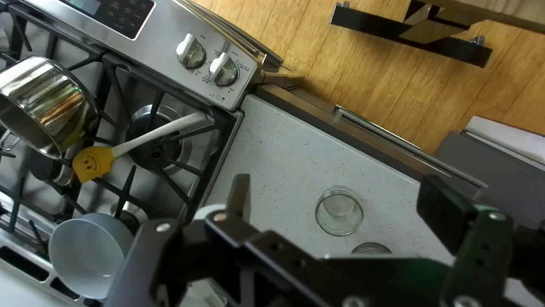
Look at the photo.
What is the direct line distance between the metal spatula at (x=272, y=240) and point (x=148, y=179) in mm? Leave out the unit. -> Not in view
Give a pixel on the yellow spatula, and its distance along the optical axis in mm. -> (x=91, y=163), 637mm
